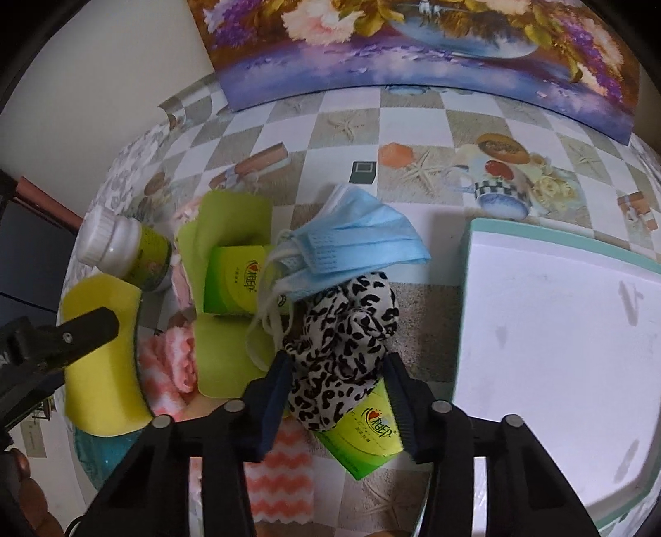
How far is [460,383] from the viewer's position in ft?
0.43

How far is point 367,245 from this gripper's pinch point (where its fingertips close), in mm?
64

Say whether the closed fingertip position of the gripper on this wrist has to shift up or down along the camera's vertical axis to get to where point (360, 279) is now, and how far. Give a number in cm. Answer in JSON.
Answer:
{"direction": "up", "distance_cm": 4.3}

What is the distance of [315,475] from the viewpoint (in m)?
0.14

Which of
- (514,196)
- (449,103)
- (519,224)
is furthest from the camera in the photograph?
(449,103)

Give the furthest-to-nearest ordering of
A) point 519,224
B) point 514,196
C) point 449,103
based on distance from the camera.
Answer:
point 449,103
point 514,196
point 519,224

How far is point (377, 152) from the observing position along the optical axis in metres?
0.19

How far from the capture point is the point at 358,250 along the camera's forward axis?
134 mm

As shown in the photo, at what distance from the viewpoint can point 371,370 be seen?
0.360 feet

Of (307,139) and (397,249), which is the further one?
(307,139)

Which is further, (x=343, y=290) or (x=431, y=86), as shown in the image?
(x=431, y=86)

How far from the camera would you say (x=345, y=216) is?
0.14 m

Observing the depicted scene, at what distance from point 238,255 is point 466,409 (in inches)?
6.84

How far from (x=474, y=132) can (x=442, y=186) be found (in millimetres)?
81

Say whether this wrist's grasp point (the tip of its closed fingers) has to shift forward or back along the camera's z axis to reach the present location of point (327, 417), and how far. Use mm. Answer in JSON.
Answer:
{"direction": "back", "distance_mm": 20}

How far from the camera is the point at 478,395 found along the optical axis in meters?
0.13

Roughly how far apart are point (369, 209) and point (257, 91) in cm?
25.5

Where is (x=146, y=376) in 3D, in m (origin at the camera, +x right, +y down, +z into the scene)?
(-0.125, 0.057, 0.127)

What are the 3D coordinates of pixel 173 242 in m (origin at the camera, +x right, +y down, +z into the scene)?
(-0.153, -0.046, 0.202)

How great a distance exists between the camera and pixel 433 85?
0.20m

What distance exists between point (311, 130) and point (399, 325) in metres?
0.20

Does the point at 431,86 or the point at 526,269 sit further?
the point at 431,86

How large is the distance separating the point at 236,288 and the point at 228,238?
0.04m

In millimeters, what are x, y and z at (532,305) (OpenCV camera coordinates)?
(129, 10, 129)

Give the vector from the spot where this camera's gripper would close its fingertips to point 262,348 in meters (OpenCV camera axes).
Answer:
(-0.045, -0.001, 0.017)

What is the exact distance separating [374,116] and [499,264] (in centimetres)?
17.8

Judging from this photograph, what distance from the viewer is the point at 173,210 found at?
0.787 ft
